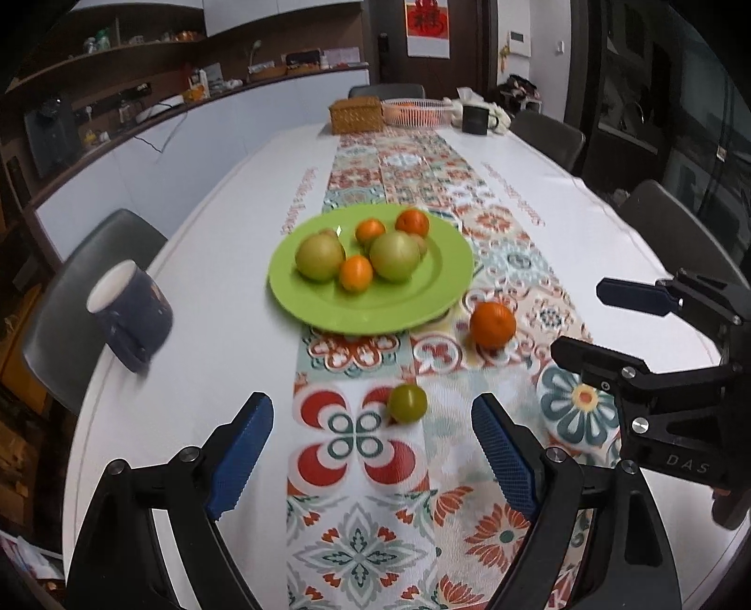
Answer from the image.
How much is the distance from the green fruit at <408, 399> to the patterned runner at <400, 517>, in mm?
My estimate is 84 millimetres.
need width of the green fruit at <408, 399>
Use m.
Just about 0.028 metres.
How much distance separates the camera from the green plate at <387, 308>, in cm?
Roughly 25.9 centimetres from the viewpoint.
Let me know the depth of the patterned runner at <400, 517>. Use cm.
The camera is 15.7 centimetres from the patterned runner at <400, 517>.
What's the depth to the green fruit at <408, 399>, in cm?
Around 19.1 centimetres.
